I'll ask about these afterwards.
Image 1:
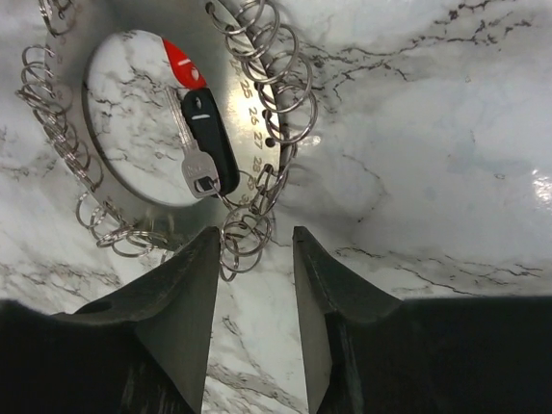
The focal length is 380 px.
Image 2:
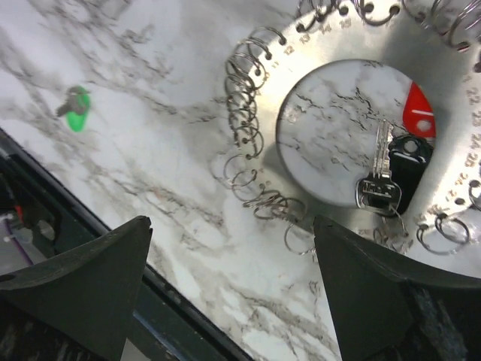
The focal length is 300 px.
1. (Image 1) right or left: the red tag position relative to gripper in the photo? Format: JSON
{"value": "left"}
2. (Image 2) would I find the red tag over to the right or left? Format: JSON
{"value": "right"}
